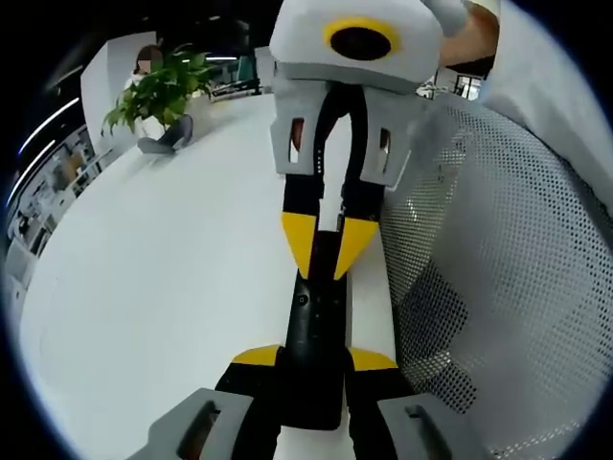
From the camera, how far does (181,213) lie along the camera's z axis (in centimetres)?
22.3

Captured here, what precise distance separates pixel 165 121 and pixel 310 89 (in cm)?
56.8

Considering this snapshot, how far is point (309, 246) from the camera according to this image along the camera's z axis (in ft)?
0.420

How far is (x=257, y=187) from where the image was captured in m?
0.252

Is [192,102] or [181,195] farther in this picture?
[192,102]

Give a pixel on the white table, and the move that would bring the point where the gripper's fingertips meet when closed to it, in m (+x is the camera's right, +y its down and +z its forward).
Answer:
(163, 287), offset (-0.147, -0.011, 0.027)

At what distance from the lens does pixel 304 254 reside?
131 millimetres

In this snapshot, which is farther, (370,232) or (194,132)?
(194,132)

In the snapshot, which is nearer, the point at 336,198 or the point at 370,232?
the point at 370,232

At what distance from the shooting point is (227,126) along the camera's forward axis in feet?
1.650

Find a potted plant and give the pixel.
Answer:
(158,91)

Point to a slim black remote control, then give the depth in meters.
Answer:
(311, 326), 0.129 meters

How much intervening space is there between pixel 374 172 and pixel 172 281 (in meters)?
0.196

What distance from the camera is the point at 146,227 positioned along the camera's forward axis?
20.8 cm

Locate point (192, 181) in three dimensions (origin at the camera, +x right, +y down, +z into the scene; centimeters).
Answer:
(-20.7, -10.8, 27.6)

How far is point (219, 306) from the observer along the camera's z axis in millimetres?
146

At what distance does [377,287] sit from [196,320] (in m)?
0.151

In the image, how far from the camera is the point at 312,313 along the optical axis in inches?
5.30

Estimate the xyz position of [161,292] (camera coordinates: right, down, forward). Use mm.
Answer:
(-150, 44, 148)

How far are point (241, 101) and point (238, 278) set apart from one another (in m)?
1.262
